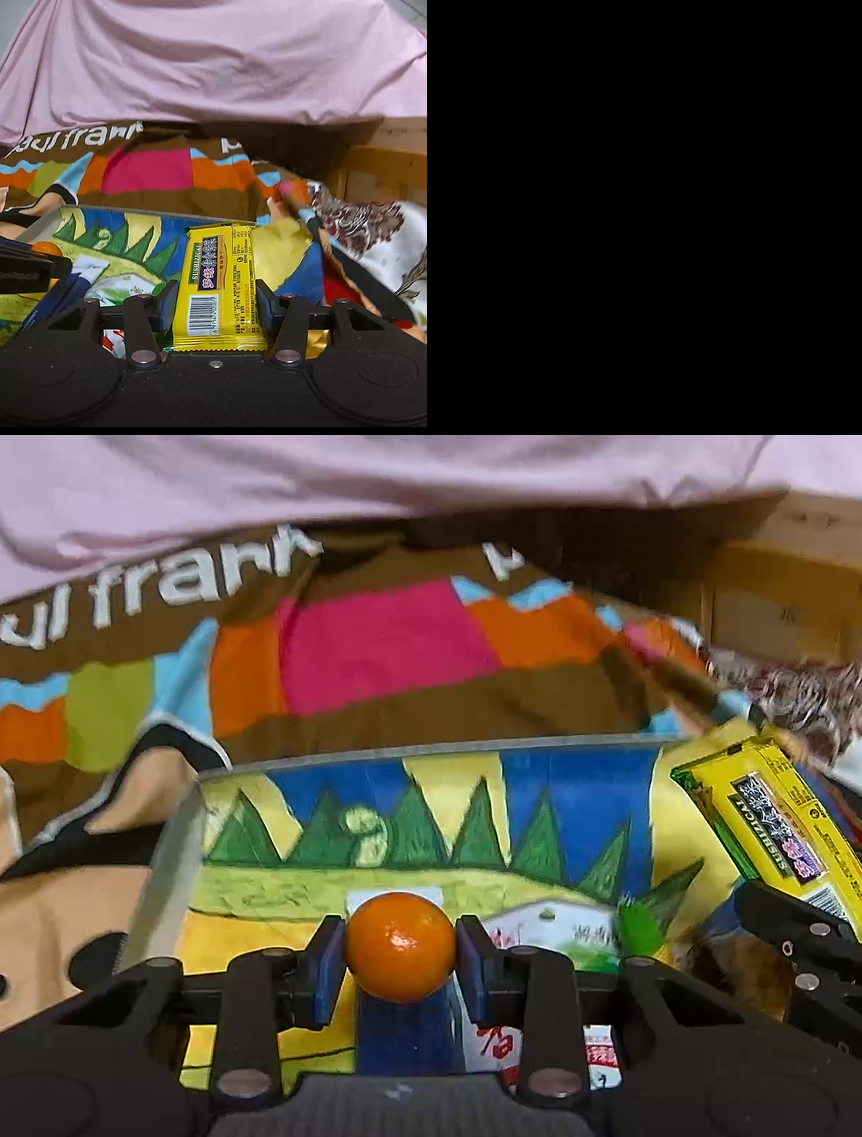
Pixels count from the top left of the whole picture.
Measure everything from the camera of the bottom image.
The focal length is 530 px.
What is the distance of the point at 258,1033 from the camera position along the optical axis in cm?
7.0

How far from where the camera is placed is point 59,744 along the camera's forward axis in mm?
270

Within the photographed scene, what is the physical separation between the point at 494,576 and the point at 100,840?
1.186 ft

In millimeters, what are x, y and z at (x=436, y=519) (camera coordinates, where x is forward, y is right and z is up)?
(464, 8, 257)

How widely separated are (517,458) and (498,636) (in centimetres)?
20.6

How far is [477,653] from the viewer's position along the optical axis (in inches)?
14.07

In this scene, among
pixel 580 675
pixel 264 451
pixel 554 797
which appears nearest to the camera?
pixel 554 797

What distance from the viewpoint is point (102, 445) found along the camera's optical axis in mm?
398

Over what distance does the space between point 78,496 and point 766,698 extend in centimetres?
67.3

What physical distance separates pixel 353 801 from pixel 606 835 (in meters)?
0.141

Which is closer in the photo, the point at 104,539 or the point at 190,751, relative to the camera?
the point at 190,751

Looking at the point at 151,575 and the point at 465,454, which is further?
the point at 465,454

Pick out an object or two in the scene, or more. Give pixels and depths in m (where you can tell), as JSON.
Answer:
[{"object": "yellow packet", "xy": [789, 835]}, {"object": "small orange fruit", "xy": [399, 946], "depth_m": 0.124}, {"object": "colourful landscape", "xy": [468, 835], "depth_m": 0.282}, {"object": "colourful patterned cloth", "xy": [383, 649], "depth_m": 0.349}]

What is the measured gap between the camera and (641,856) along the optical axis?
26.7 cm

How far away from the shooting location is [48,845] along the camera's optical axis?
0.731 ft

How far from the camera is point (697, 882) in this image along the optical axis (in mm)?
249

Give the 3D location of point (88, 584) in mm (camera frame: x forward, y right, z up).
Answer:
(363, -294, 179)

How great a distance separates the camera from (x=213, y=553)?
0.379 metres
